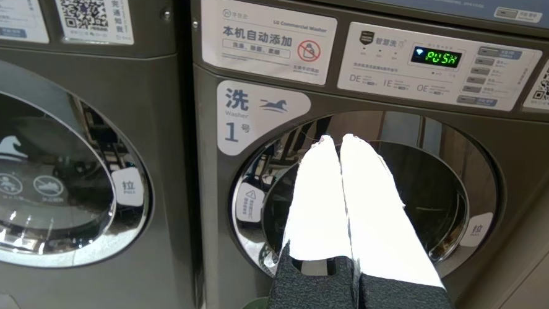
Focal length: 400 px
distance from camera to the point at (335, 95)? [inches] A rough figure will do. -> 24in
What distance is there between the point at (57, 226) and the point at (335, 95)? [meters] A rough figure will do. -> 0.68m
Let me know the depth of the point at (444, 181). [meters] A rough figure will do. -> 0.72m
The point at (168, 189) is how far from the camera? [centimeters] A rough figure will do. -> 83cm
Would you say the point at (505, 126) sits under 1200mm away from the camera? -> yes
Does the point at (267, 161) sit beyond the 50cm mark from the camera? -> yes
